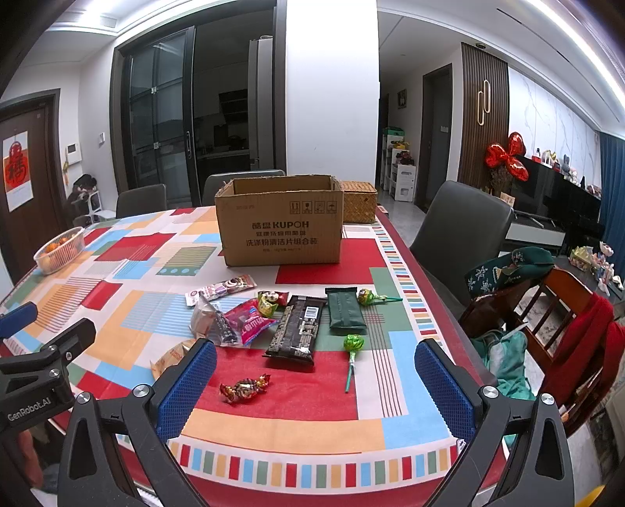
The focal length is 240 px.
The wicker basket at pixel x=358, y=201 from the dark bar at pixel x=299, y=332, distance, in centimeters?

In the real scene, the wicker basket at pixel x=358, y=201 and the dark bar at pixel x=299, y=332 are separated by 45.6 centimetres, point to point.

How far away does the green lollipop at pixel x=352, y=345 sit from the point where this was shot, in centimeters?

From the lens, the green lollipop at pixel x=352, y=345 is about 27.9 centimetres away.

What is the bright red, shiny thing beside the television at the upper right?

A shiny red balloon

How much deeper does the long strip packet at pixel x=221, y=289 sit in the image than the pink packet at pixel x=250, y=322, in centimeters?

Seen from the camera, the long strip packet at pixel x=221, y=289 lies further off than the pink packet at pixel x=250, y=322 by about 8.5 centimetres.

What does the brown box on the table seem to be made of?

Cardboard

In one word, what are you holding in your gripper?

Nothing

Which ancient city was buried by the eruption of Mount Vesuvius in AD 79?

Pompeii

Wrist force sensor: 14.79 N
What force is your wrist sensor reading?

The wrist force sensor reads 14.79 N.

